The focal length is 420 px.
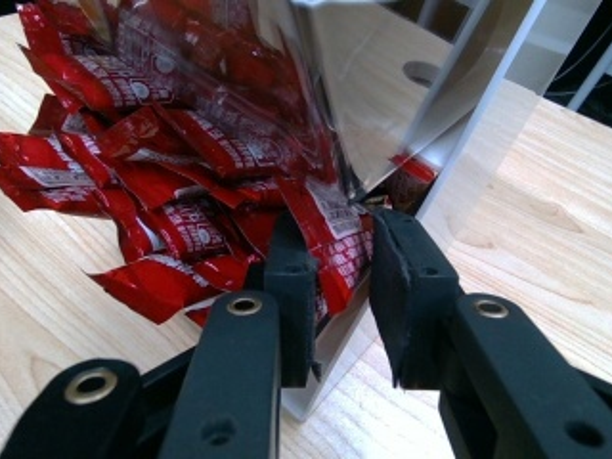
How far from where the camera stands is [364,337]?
0.173 m

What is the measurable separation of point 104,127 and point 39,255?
4.79 inches

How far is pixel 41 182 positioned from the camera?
0.120 meters

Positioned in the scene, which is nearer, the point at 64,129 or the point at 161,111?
the point at 161,111

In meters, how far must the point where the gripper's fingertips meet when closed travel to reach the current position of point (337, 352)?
0.051

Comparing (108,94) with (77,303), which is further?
(77,303)

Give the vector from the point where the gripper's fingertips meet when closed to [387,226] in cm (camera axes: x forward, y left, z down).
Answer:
(-1.9, -0.9, -0.9)

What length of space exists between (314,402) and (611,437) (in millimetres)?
137

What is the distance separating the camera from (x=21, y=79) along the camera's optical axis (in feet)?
1.050

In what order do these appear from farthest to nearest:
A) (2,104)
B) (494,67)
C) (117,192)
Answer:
1. (2,104)
2. (117,192)
3. (494,67)

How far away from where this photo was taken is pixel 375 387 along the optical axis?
196 millimetres

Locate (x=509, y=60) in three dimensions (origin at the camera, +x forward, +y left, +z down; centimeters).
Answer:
(8.9, -4.4, -3.6)

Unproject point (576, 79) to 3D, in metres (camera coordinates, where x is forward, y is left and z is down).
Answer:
(1.605, -1.058, -0.587)

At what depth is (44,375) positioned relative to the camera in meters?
0.181

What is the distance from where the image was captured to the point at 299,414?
0.179 metres

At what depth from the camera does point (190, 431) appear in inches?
1.92

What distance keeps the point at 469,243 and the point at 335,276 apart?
206 millimetres

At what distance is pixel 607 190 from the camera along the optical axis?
327mm

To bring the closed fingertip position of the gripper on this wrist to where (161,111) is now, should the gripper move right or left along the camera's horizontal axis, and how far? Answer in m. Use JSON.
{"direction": "left", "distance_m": 0.043}

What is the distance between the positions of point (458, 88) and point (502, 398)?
73mm

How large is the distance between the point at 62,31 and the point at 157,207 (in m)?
0.060

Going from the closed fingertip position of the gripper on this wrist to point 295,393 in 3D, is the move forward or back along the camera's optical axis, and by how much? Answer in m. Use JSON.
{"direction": "forward", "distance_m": 0.064}

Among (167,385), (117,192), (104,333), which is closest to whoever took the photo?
(167,385)

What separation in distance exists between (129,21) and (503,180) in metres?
0.290

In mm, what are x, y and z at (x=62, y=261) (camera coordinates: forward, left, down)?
(222, 131, 17)

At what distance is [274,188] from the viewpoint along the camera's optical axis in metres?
0.089

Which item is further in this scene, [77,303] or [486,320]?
[77,303]
